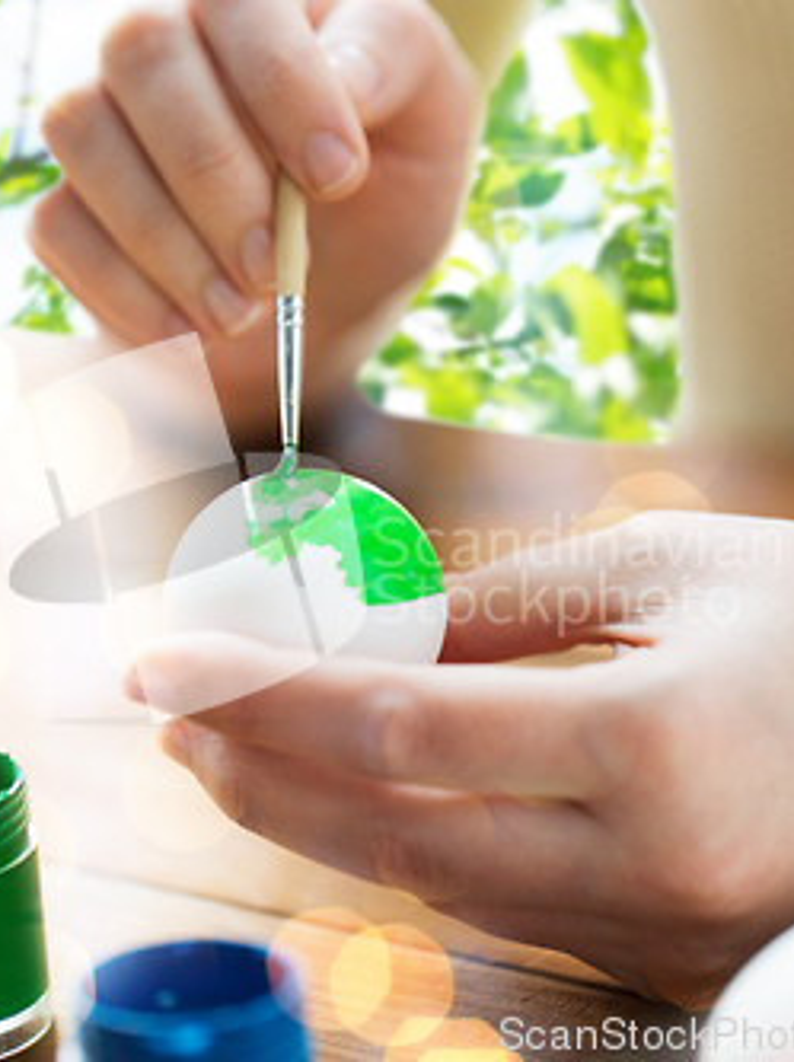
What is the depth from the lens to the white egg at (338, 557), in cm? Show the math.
Edges: (169, 564), (446, 607)
Actual size across the view: about 4.7 cm
Apparent size = sqrt((446 - 169)^2 + (607 - 564)^2) = 280 px
Focal length: about 3400 px
Distance from the camera = focal length * actual size / apparent size = 3400 * 4.7 / 280 = 57.1 cm
